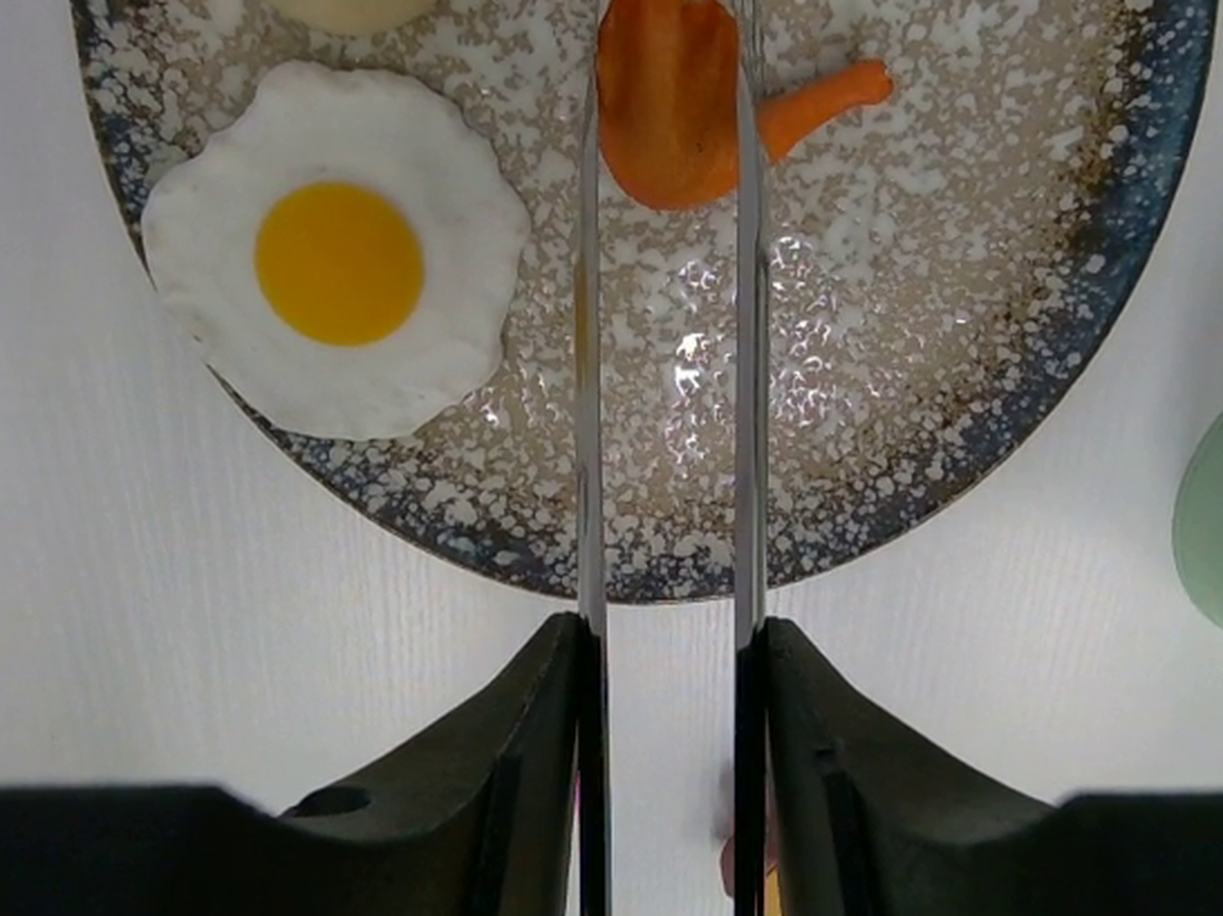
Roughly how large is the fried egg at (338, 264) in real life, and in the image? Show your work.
True size ≈ 8.9 cm
Opposite edges: (223, 377), (473, 133)
Size in the image = √((473 − 223)² + (377 − 133)²) = 349 px
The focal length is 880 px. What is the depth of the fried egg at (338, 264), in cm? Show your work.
Depth = focal length × true size / size in the image = 880 × 8.9 / 349 = 22.4 cm
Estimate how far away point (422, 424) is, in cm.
24.0
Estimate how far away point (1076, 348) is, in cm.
24.0
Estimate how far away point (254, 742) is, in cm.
28.3
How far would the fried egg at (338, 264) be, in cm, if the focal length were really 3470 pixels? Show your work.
Depth = focal length × true size / size in the image = 3470 × 8.9 / 349 = 88.5 cm
